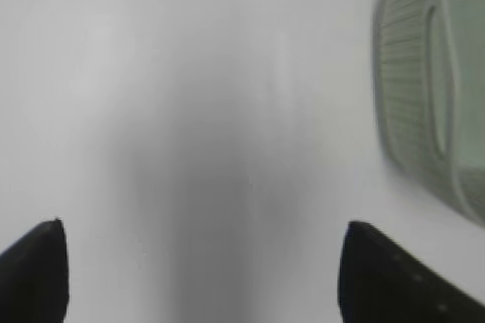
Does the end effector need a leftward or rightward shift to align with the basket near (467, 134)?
right

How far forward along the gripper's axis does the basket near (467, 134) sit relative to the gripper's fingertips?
roughly 176 millimetres

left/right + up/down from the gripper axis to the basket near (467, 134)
right by 158 millimetres / down by 35 millimetres

